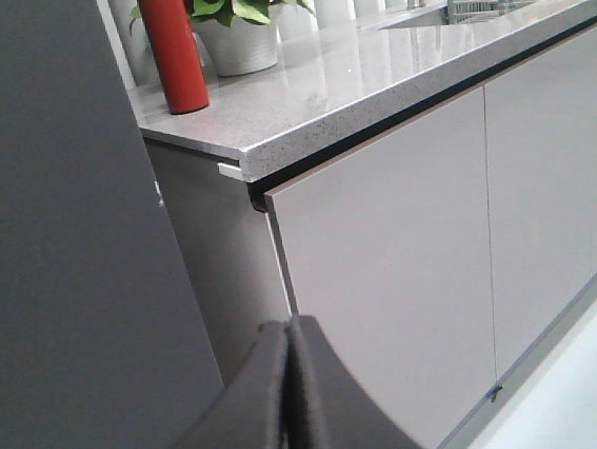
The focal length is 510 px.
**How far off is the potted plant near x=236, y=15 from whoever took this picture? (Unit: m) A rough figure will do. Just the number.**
0.99

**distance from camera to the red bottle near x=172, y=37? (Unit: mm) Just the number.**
791

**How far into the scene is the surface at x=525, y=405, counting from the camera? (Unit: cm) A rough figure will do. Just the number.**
132

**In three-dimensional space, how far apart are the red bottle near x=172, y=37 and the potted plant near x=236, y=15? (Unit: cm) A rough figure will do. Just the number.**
24

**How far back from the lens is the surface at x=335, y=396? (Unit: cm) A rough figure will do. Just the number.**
8

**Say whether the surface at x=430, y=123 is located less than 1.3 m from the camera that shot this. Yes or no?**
yes

